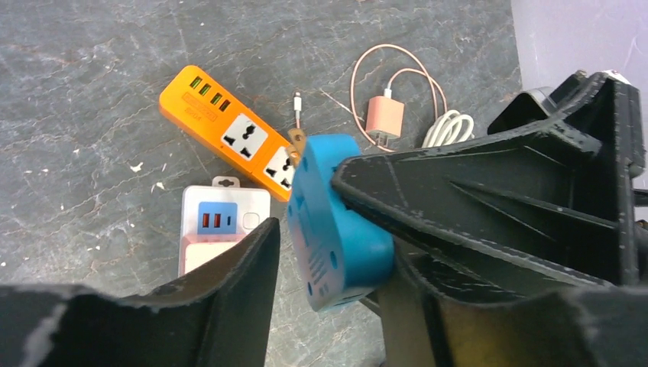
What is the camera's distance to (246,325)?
84 mm

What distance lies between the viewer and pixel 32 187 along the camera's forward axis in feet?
0.86

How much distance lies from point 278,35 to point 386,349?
1.128 feet

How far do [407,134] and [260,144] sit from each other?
215 millimetres

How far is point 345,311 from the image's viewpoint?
1.297 feet

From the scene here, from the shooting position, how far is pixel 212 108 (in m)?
0.30

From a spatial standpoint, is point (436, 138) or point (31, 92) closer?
point (31, 92)

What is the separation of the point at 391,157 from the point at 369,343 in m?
0.37

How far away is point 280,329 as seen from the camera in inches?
14.07

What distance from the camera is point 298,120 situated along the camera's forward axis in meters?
0.37

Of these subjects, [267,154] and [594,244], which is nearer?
[594,244]

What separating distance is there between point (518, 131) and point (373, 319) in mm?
353

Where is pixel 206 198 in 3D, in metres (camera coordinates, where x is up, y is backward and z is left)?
(-0.013, -0.297, 0.110)

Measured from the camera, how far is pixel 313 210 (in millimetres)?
119

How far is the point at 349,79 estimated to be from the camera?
0.41m

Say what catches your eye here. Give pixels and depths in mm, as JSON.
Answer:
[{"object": "pink charger", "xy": [383, 116], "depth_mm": 398}, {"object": "plug", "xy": [336, 222], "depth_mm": 101}, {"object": "orange power strip", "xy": [229, 141], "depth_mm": 307}]

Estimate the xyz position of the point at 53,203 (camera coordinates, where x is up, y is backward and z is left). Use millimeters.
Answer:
(-16, -270, 228)

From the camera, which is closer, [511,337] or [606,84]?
[511,337]
